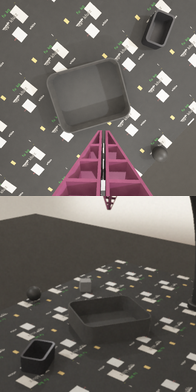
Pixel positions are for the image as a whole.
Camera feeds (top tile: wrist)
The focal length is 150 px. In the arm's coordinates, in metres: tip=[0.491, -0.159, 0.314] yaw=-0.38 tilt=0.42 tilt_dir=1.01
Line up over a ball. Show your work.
Ball: at (159, 154)
Spot straight below the gripper: (95, 94)
Error right in the image ≈ 0.206 m
Error up in the image ≈ -0.185 m
Image right, in the arm's axes = (cos(yaw), sin(yaw)) = (cos(-0.38), sin(-0.38)) = (0.929, -0.371)
Image up, in the arm's axes = (-sin(yaw), cos(yaw)) = (0.371, 0.929)
Move = error right * image right + error up * image up = 0.206 * (0.929, -0.371) + (-0.185) * (0.371, 0.929) = (0.123, -0.248) m
Goal = tip + move = (0.491, -0.159) + (0.123, -0.248) = (0.614, -0.407) m
Distance to move = sqrt(0.123^2 + (-0.248)^2) = 0.277 m
Already lined up (within 0.02 m)? 0.277 >= 0.02, so no
